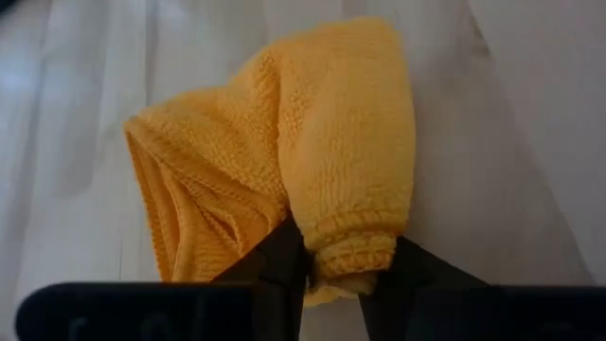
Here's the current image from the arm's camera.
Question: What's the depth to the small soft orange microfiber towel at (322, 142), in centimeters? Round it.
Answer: 8 cm

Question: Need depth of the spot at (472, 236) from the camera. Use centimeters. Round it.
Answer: 9 cm

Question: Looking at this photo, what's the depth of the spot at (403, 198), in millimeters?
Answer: 80 mm

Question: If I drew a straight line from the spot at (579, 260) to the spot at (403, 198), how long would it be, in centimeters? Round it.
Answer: 5 cm

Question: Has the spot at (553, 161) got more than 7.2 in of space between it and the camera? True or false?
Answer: False

